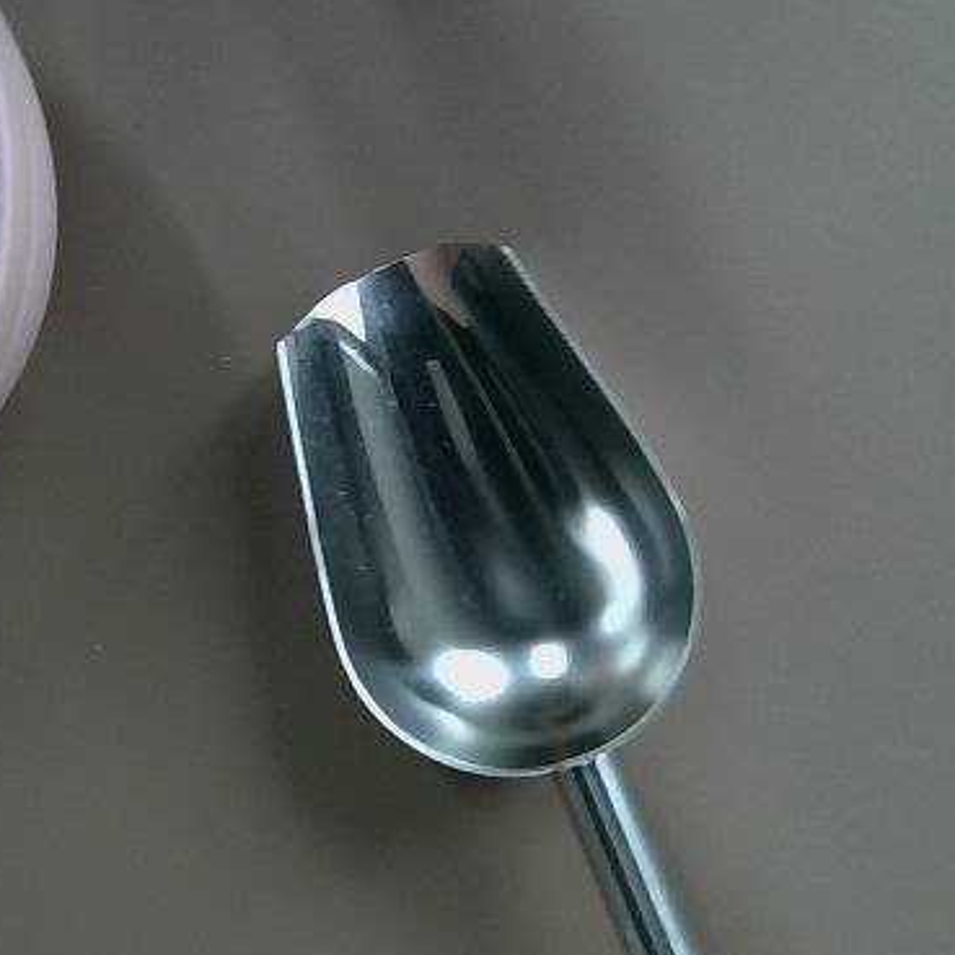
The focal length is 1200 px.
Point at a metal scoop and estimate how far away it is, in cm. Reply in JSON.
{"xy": [498, 534], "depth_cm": 32.3}
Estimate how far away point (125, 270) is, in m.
0.355
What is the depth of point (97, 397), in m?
0.361
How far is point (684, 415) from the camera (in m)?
0.335
